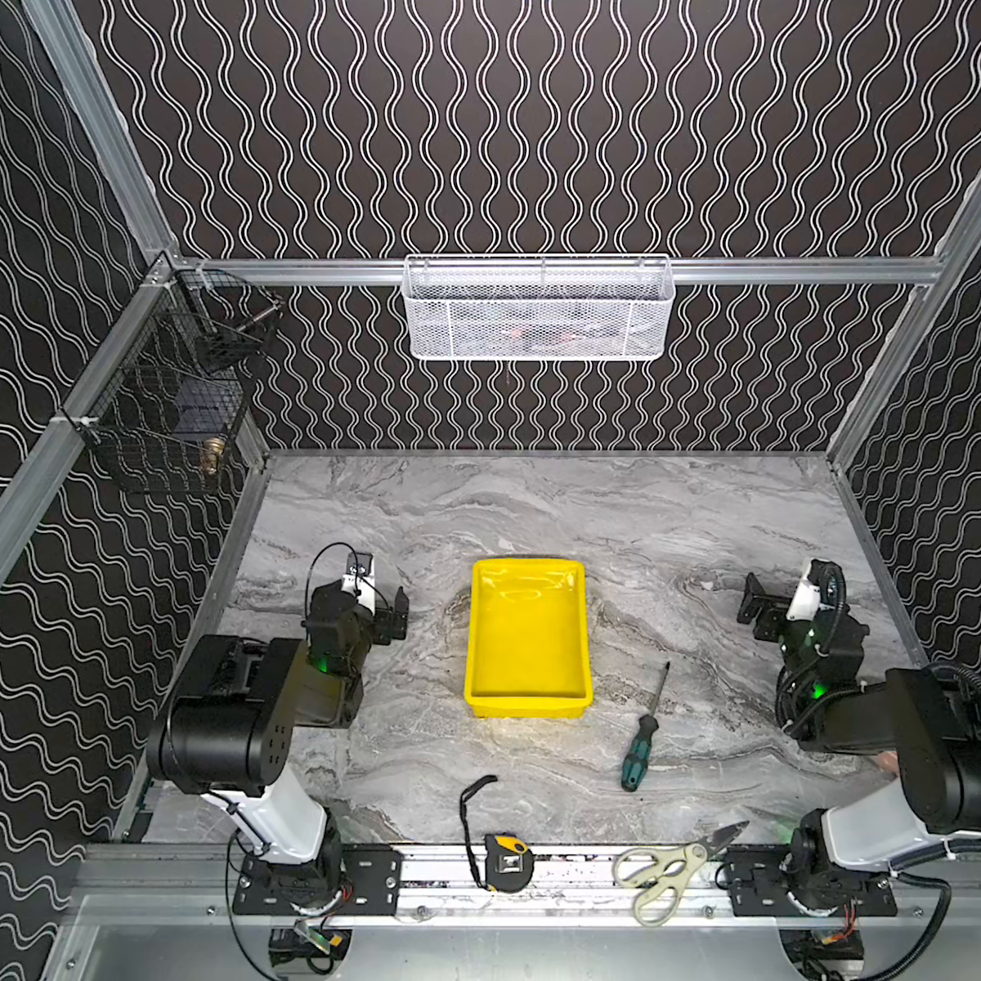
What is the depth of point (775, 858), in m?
0.770
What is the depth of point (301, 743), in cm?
87.3
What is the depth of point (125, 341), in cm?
81.2
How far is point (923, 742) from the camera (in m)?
0.485
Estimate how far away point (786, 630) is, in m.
0.824
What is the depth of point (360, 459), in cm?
122.2
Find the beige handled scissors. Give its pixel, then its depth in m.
(658, 875), 0.760 m
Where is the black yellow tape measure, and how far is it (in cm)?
(509, 860), 74.7 cm
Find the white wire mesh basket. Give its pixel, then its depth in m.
(531, 295), 0.606 m
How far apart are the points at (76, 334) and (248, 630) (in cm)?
48.4
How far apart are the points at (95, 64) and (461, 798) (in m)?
1.041
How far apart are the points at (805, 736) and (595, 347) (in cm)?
59.5
